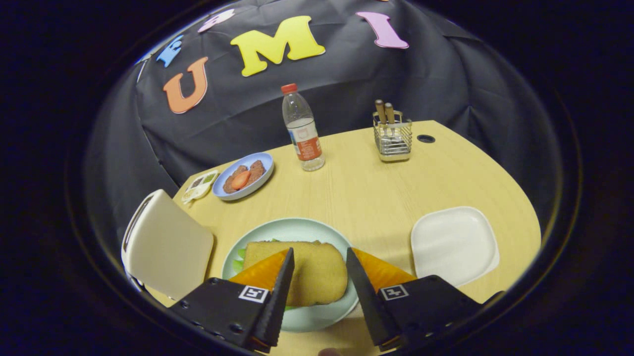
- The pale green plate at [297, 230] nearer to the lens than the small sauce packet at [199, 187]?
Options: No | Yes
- Yes
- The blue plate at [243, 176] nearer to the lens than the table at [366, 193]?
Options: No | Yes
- No
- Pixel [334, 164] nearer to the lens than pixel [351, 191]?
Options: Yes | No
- No
